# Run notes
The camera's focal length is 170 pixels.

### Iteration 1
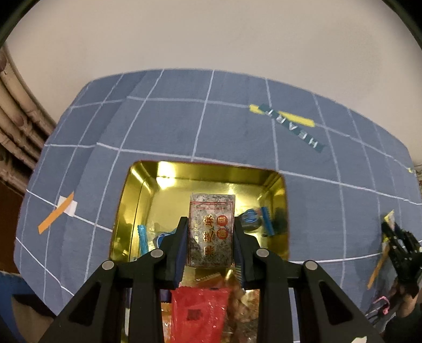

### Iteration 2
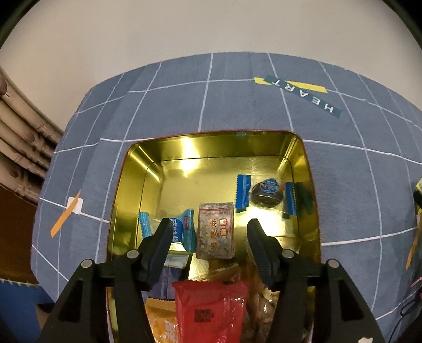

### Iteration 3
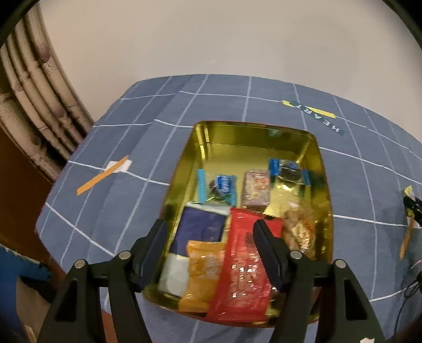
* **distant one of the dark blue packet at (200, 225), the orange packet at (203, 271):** the dark blue packet
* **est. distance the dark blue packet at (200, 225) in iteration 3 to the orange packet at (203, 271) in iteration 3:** 5.5 centimetres
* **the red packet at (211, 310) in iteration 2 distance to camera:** 9.0 centimetres
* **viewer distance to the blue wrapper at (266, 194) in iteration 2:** 14.4 centimetres
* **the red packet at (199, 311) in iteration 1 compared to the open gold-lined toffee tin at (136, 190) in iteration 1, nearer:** the red packet
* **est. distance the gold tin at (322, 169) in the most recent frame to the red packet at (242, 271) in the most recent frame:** 14.8 centimetres
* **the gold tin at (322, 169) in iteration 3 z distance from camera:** 16.8 centimetres
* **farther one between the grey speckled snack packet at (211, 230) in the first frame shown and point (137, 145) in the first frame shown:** point (137, 145) in the first frame shown
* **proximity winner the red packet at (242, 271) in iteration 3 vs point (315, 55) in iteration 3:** the red packet at (242, 271) in iteration 3
